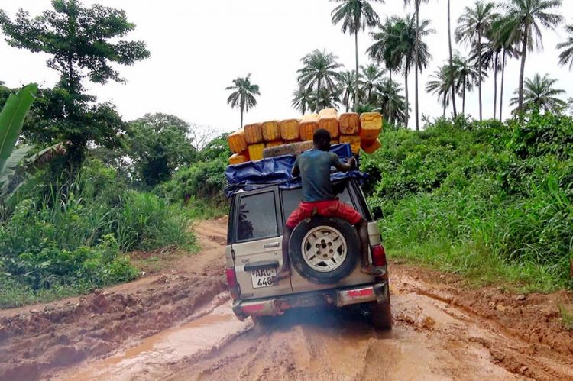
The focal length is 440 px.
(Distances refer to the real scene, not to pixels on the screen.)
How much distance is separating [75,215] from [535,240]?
9.96 m

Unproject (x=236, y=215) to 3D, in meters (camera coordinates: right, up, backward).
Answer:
(-0.57, -0.29, -4.98)

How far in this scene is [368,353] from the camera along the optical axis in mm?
4078

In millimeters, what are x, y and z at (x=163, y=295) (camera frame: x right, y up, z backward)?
(-2286, -1939, -8133)

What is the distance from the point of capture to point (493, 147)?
581 inches

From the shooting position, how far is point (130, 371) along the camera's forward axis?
4.79m

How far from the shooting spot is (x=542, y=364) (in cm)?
382

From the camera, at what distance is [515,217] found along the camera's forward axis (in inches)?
297

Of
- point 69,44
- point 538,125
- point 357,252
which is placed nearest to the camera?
point 357,252

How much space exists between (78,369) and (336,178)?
12.0 feet

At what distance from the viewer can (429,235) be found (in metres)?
9.66

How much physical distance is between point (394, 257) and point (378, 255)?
17.5 feet

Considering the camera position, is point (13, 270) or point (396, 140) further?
point (396, 140)

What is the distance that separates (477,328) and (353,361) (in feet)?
6.74

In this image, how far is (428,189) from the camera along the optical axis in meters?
13.7

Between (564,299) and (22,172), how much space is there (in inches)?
545

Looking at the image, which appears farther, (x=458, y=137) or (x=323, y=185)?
(x=458, y=137)

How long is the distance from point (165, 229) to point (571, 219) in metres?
11.0

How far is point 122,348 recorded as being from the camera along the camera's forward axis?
5.69 m

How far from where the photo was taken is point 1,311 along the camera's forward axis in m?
7.69

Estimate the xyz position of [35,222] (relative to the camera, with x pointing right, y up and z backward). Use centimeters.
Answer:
(-575, -74, -1005)

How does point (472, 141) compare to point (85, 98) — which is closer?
point (85, 98)

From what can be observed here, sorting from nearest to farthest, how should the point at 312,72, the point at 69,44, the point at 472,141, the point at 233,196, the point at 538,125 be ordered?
the point at 233,196 < the point at 538,125 < the point at 69,44 < the point at 472,141 < the point at 312,72
